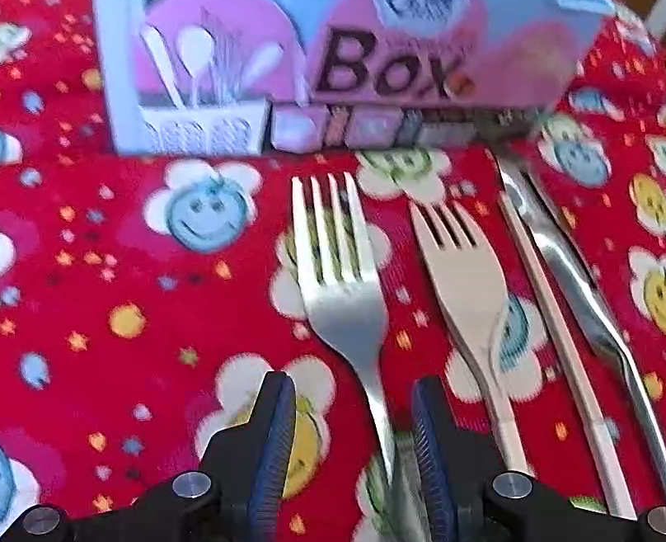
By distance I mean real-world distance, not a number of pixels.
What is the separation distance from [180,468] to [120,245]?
0.069 metres

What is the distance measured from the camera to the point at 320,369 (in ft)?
0.456

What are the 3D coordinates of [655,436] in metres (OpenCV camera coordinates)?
(0.104, 0.055, 0.136)

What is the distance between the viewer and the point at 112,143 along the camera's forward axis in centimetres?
18.9

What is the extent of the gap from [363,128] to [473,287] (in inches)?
2.81

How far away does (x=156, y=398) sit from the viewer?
12.7 cm

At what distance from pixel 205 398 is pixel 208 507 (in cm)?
5.8

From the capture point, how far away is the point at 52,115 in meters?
0.189

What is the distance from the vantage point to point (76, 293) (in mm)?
136

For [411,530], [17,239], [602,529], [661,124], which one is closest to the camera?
[602,529]

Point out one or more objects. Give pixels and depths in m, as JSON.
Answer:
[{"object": "steel fork", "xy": [344, 286], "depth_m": 0.151}]

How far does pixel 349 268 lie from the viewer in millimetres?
154

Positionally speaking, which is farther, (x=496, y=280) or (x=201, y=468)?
(x=496, y=280)

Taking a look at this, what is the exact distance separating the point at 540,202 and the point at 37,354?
180 millimetres

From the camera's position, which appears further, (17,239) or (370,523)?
(17,239)

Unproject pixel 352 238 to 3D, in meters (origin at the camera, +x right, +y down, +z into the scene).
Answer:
(0.006, -0.010, 0.162)

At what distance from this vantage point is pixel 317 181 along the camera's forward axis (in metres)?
0.172

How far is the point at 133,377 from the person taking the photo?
0.421 ft
